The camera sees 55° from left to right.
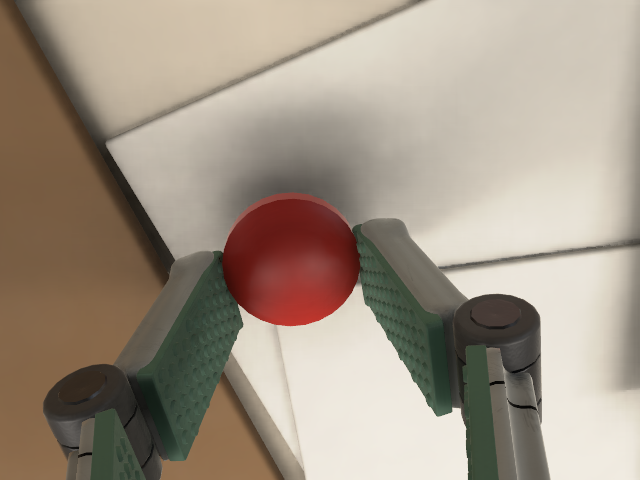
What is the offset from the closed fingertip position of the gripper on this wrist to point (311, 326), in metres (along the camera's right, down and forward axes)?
(0.003, 0.014, 0.038)

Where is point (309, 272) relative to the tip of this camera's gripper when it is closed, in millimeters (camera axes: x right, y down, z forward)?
(3, -6, 0)

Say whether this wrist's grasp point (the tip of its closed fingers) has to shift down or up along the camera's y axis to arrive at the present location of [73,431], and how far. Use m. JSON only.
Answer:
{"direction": "down", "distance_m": 0.021}

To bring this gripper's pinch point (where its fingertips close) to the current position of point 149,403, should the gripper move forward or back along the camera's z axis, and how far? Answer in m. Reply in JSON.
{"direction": "back", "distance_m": 0.036}

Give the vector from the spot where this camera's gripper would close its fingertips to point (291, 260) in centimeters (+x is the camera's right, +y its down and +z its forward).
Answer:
(-0.1, -0.9, -0.2)

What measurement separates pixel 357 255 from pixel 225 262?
0.112 feet

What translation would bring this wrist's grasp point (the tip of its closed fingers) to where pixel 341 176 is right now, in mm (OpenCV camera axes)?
(12, -32, 18)

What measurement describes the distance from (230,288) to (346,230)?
34 millimetres

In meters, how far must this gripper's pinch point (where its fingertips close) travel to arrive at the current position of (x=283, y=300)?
0.004

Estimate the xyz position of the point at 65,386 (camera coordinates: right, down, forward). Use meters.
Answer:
(-0.049, 0.028, 0.117)

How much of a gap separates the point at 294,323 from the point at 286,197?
35 millimetres

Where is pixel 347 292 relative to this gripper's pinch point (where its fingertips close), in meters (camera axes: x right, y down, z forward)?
(0.013, 0.000, 0.004)

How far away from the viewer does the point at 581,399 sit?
21.5 cm

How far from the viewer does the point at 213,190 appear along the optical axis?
176 millimetres

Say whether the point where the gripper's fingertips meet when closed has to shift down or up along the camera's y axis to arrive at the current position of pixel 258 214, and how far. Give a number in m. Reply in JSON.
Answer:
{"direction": "up", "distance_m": 0.020}

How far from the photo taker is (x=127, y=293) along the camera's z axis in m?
0.184

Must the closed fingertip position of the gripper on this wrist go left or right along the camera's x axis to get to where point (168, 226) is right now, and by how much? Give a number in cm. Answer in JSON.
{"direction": "left", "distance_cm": 3.9}

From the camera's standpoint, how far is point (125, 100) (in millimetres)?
166

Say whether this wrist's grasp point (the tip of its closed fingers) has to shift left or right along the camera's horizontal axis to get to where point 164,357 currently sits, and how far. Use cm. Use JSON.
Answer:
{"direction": "left", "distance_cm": 2.5}

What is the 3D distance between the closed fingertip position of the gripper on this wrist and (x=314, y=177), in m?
0.037
